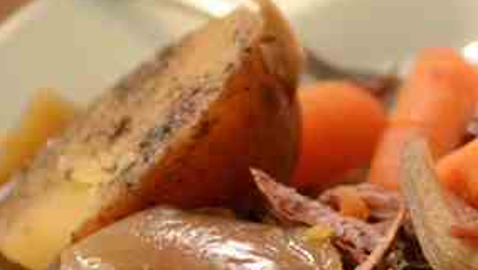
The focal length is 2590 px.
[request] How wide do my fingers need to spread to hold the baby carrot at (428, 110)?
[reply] 1.5cm.
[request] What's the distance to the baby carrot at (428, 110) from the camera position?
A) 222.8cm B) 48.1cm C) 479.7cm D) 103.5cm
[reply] B) 48.1cm
